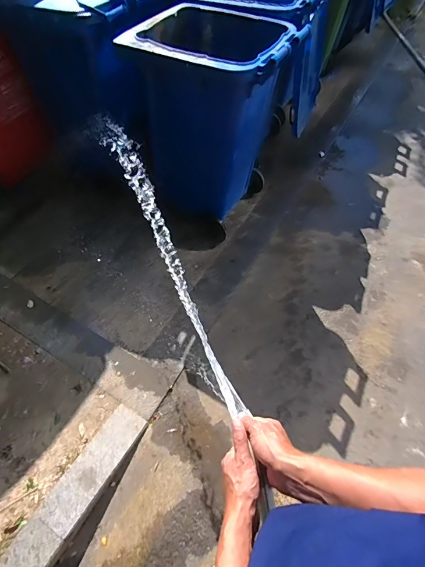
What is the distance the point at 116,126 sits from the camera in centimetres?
140.1

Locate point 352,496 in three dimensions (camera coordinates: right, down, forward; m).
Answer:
(0.163, 0.250, 0.407)

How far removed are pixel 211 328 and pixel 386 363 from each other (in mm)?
850

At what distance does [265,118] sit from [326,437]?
157.5 centimetres

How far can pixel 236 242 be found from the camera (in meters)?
1.896

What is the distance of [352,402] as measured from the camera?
5.030 ft

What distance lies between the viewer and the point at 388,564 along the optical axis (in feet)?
0.978

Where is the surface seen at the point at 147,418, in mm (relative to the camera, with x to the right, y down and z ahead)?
(-284, 583, 1452)

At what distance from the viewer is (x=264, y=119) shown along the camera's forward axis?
179.4 cm

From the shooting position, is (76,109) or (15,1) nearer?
(15,1)

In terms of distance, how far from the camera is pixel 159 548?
121.2cm

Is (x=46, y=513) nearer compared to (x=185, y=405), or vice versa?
(x=46, y=513)

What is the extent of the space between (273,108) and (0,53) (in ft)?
5.699

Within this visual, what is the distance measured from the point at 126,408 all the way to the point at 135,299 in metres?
0.547

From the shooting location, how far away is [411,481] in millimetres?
386

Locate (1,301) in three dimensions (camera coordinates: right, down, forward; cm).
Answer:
(-110.8, 9.5, 172.4)

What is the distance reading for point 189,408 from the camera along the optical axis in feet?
4.885

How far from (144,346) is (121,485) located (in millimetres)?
579

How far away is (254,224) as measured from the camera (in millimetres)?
2158

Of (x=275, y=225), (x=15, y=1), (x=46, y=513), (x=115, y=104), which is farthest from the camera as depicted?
(x=275, y=225)

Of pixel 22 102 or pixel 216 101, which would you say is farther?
pixel 22 102

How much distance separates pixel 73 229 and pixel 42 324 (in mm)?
621

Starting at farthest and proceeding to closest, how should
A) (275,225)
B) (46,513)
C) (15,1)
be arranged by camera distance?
(275,225)
(15,1)
(46,513)
